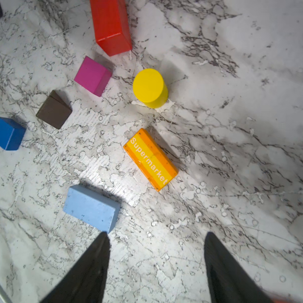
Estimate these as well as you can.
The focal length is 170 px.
the light-blue brick at (91, 207) sideways distance from gripper: 7.1 centimeters to the left
remaining gripper advance to the light-blue brick at (91, 207): 7.8 centimeters
